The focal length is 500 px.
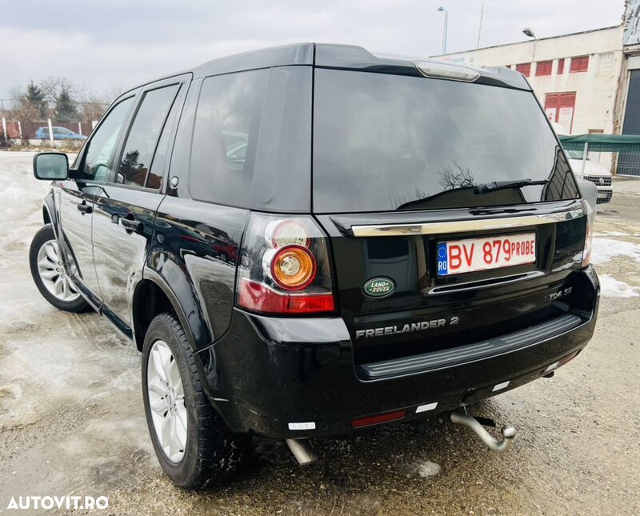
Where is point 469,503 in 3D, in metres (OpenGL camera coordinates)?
(0.64, -1.06, -2.16)

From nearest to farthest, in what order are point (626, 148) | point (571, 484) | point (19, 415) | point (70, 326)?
point (571, 484) → point (19, 415) → point (70, 326) → point (626, 148)

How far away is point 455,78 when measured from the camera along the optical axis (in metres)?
2.05

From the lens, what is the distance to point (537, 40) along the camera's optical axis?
30.2m

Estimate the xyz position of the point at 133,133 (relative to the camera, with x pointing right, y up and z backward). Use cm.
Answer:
(-106, 71, -285)

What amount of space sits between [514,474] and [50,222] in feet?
12.6

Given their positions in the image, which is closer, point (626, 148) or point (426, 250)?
point (426, 250)

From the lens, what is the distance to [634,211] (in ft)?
41.0

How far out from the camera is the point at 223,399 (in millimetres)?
1806

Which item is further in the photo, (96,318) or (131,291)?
(96,318)

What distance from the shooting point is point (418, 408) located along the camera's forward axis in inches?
71.2

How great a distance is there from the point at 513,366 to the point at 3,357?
336 cm

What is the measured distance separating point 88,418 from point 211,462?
1141mm

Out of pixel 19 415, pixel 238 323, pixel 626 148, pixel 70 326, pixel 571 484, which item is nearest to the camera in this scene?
pixel 238 323

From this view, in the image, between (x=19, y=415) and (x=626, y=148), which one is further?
(x=626, y=148)

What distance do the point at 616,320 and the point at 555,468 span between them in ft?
8.47

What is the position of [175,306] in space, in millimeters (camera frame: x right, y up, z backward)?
(-577, -192, -2006)

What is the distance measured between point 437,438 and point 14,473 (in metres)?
2.05

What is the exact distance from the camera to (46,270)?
445cm

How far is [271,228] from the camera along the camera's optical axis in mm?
1612

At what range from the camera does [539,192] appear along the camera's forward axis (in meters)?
2.15

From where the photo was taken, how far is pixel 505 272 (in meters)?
1.96

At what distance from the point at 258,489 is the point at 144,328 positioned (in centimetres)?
99
